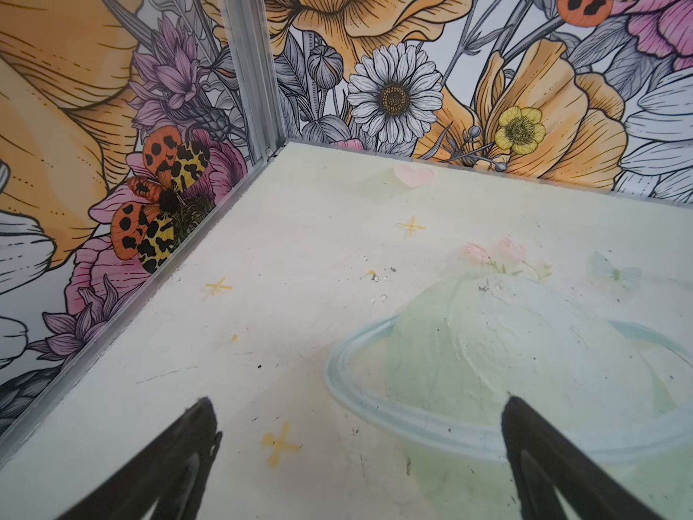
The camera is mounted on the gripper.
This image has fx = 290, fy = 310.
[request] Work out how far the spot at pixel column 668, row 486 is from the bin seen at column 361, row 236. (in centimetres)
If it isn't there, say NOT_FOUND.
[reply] NOT_FOUND
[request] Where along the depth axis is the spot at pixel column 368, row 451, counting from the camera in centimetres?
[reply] 18.0
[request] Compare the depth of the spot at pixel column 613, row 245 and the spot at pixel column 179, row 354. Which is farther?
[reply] spot at pixel column 613, row 245
